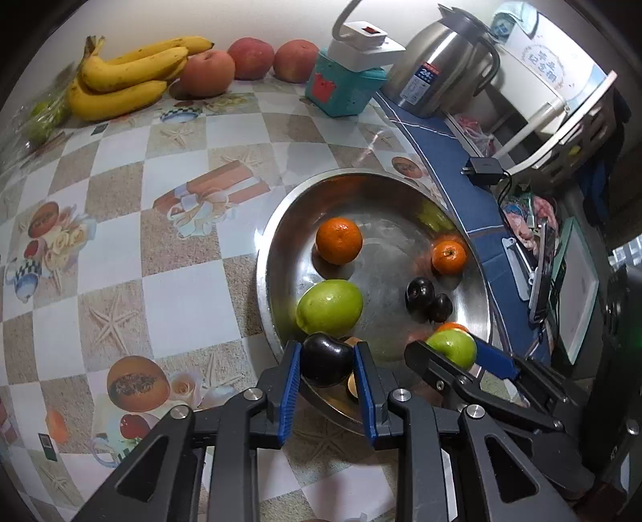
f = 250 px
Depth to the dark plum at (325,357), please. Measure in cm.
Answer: ~10.8 cm.
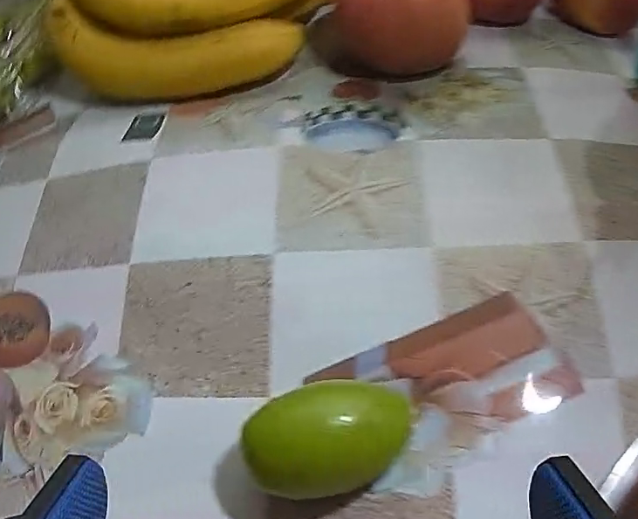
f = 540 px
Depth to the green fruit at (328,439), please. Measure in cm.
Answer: ~15.3 cm.
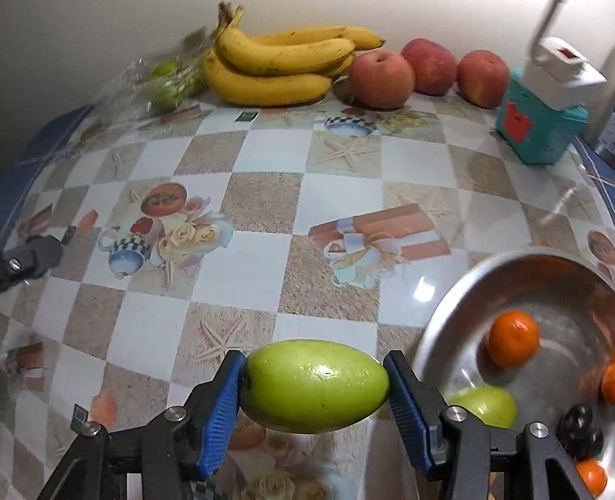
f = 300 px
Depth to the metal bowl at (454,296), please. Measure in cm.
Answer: ~15.6 cm.
